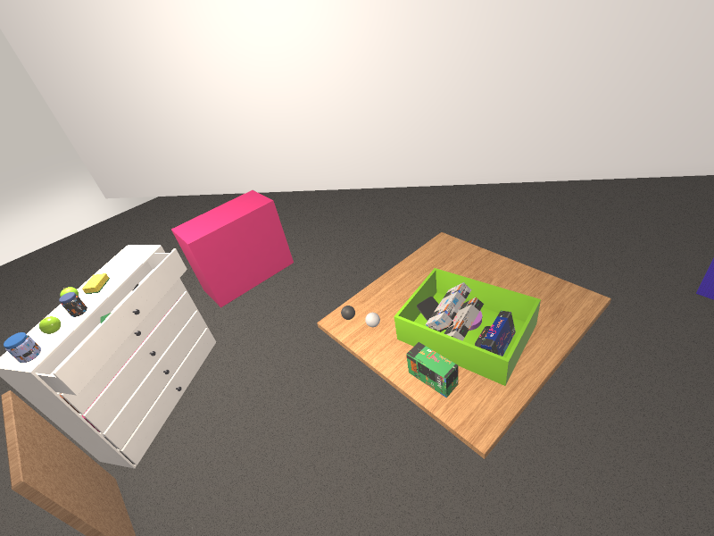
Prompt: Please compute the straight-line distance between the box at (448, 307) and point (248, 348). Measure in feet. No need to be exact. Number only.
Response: 6

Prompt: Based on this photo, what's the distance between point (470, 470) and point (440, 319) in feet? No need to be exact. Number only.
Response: 3

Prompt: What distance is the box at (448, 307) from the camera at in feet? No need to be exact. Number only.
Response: 4

